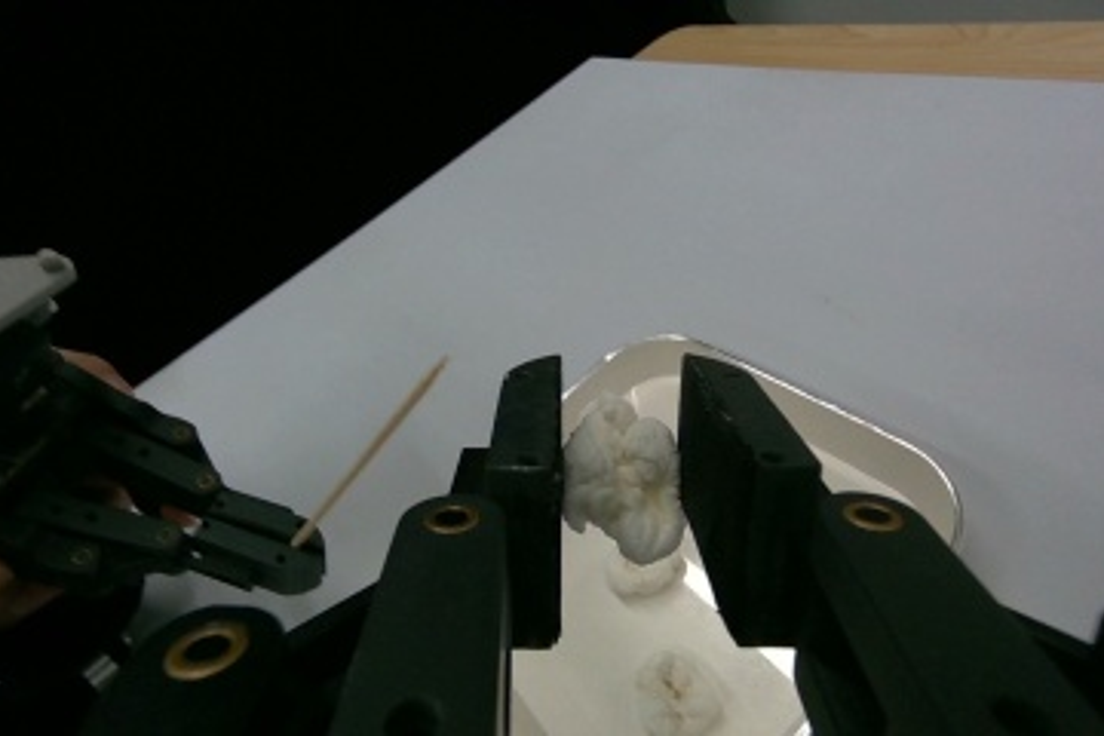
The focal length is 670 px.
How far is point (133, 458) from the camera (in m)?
0.221
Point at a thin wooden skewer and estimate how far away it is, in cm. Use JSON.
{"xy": [299, 538], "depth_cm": 22.3}
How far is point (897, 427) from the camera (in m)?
0.227
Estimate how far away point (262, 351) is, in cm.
45.7
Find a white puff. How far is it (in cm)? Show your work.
Position in the image: (679, 694)
Edge pixels: (639, 693), (719, 693)
Size in pixels = 719 - 639 = 80 px
True size ~ 2.2 cm
Depth = focal length * true size / size in pixels = 670 * 2.2 / 80 = 18.4 cm
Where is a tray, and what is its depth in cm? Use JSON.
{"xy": [575, 682], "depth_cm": 20.8}
